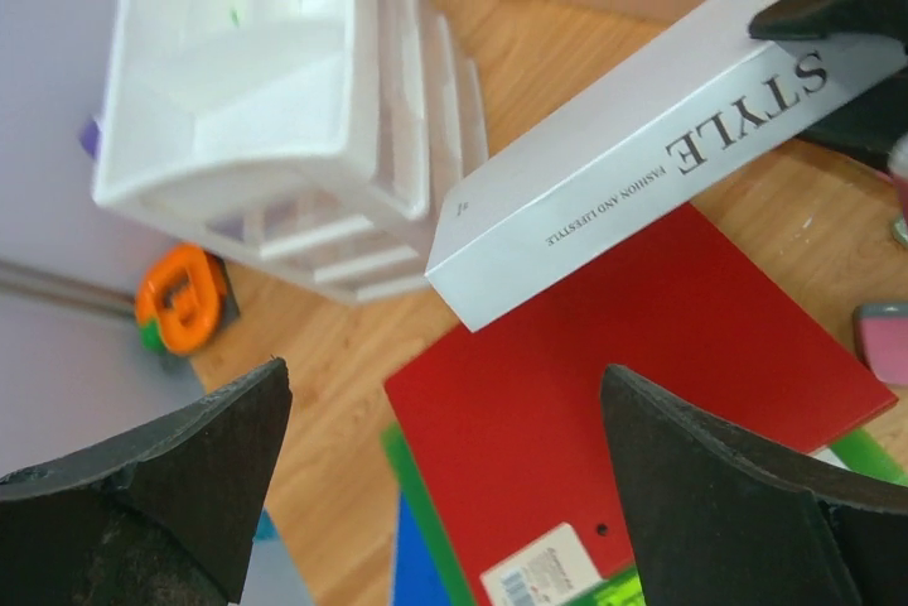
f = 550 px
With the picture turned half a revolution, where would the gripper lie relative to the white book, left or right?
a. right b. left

a.

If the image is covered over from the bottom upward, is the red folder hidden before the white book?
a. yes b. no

a.

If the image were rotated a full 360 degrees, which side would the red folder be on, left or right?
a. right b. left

a.

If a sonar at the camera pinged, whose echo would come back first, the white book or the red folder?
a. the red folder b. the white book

b.

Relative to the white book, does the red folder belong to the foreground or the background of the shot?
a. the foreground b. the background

b.

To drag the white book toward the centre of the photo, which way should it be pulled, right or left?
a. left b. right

a.

